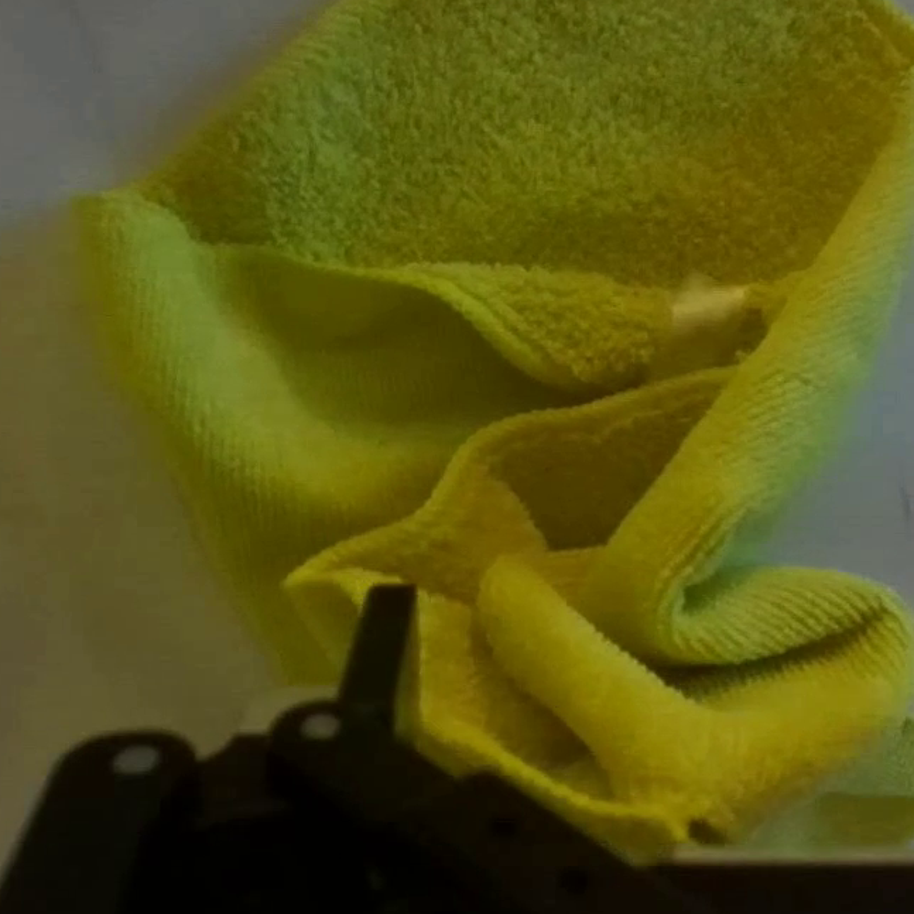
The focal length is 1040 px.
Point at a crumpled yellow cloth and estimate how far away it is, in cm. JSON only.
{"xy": [584, 146], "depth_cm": 22.5}
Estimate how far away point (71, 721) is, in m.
0.238
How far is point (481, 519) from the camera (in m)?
0.207
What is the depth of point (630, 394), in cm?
21.5
